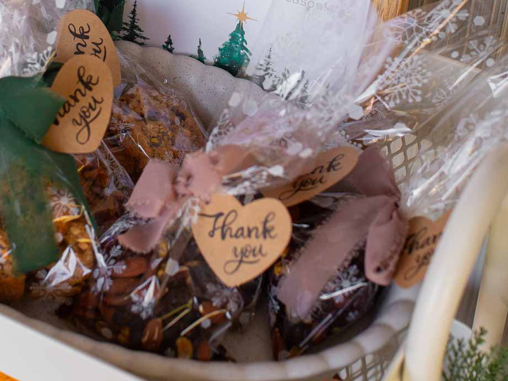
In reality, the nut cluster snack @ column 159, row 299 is 8.9 centimeters wide.
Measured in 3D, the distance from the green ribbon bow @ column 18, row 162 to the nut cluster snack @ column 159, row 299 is 11.1 centimeters.
